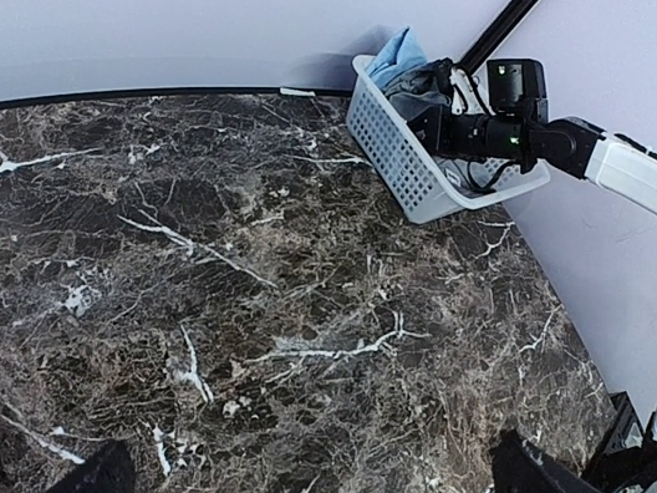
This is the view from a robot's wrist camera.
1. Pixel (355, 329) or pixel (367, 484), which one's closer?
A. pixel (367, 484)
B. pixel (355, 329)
A. pixel (367, 484)
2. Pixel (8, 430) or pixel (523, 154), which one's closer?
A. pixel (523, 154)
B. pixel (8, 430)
B. pixel (8, 430)
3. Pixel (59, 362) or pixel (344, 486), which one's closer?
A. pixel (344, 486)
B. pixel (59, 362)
B. pixel (59, 362)
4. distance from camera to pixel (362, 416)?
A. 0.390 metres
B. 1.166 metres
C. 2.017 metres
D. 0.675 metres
A. 0.390 metres
